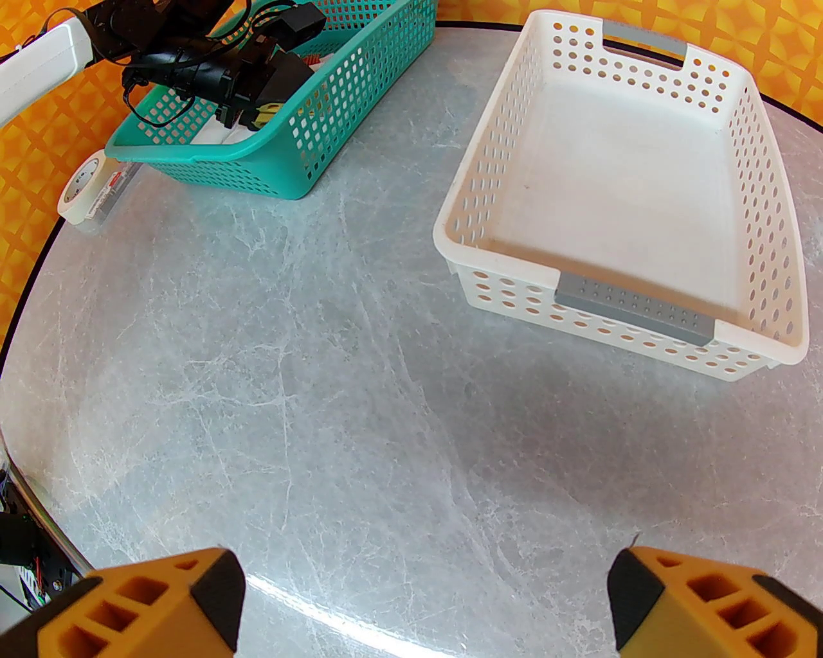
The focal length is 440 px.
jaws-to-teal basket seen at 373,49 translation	left 4.1 centimeters, up 18.2 centimeters and forward 32.8 centimeters
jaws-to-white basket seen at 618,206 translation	right 14.7 centimeters, up 5.3 centimeters and forward 24.3 centimeters
